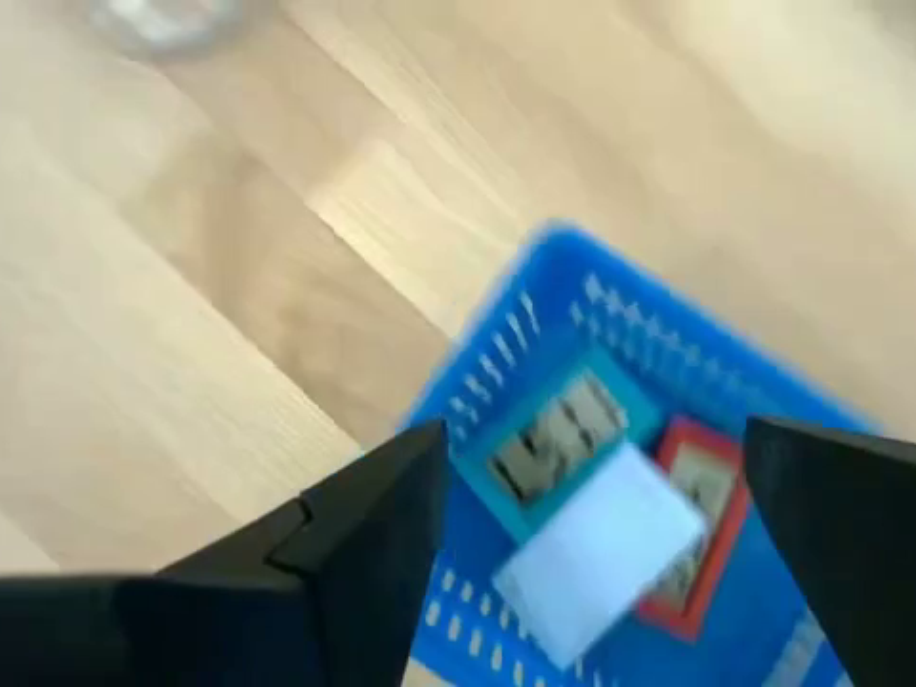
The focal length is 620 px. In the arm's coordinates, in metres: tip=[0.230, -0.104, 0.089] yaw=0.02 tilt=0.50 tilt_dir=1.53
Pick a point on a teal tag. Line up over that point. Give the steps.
Teal tag: pixel (552, 449)
Where the gripper would land: (568, 438)
Offset right in the picture ≈ -0.005 m
Offset up in the picture ≈ -0.003 m
Picture right, in the arm's axes = (cos(yaw), sin(yaw)) = (cos(0.02), sin(0.02)) = (1.000, 0.020)
Picture up, in the arm's axes = (-sin(yaw), cos(yaw)) = (-0.020, 1.000)
Move = offset right · picture right + offset up · picture up = -0.005 · (1.000, 0.020) + (-0.003) · (-0.020, 1.000) = (-0.005, -0.003) m
New position = tip + move = (0.230, -0.104) + (-0.005, -0.003) = (0.225, -0.107) m
Distance to move = √((-0.005)² + (-0.003)²) = 0.006 m
Lined up to begin with (within 0.02 m)? 0.006 < 0.02, so yes
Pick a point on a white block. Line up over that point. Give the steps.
White block: pixel (596, 544)
Where the gripper would land: (568, 438)
Offset right in the picture ≈ 0.007 m
Offset up in the picture ≈ -0.031 m
Picture right, in the arm's axes = (cos(yaw), sin(yaw)) = (cos(0.02), sin(0.02)) = (1.000, 0.020)
Picture up, in the arm's axes = (-sin(yaw), cos(yaw)) = (-0.020, 1.000)
Move = offset right · picture right + offset up · picture up = 0.007 · (1.000, 0.020) + (-0.031) · (-0.020, 1.000) = (0.008, -0.031) m
New position = tip + move = (0.230, -0.104) + (0.008, -0.031) = (0.238, -0.135) m
Distance to move = √(0.008² + (-0.031)²) = 0.032 m
Lined up to begin with (within 0.02 m)? 0.032 ≥ 0.02, so no
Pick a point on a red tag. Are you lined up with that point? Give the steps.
Red tag: pixel (712, 569)
Where the gripper would land: (568, 438)
Offset right in the picture ≈ 0.047 m
Offset up in the picture ≈ -0.042 m
Picture right, in the arm's axes = (cos(yaw), sin(yaw)) = (cos(0.02), sin(0.02)) = (1.000, 0.020)
Picture up, in the arm's axes = (-sin(yaw), cos(yaw)) = (-0.020, 1.000)
Move = offset right · picture right + offset up · picture up = 0.047 · (1.000, 0.020) + (-0.042) · (-0.020, 1.000) = (0.048, -0.041) m
New position = tip + move = (0.230, -0.104) + (0.048, -0.041) = (0.278, -0.145) m
Distance to move = √(0.048² + (-0.041)²) = 0.063 m
Lined up (within 0.02 m)? 0.063 ≥ 0.02, so no
